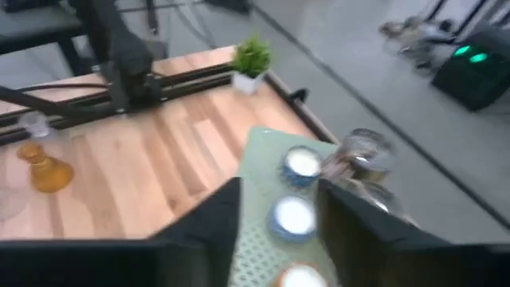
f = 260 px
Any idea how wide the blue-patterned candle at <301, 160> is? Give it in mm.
57
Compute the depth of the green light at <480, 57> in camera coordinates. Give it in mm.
2224
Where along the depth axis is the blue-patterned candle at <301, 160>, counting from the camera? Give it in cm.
39.6
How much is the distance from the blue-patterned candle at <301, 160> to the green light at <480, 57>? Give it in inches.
108.0
